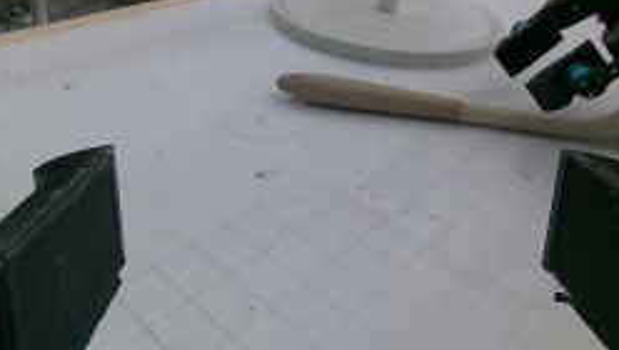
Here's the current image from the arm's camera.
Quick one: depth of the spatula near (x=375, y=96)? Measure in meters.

Close to 0.339 m.

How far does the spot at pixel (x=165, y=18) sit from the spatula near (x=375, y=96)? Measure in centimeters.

22.0 cm

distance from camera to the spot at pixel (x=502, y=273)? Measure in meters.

It's about 0.240 m away.

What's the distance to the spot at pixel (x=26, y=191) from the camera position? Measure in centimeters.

Depth: 25.5 cm.

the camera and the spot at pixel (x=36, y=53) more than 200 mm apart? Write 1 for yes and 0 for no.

1

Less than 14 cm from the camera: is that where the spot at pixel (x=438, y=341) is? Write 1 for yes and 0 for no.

0

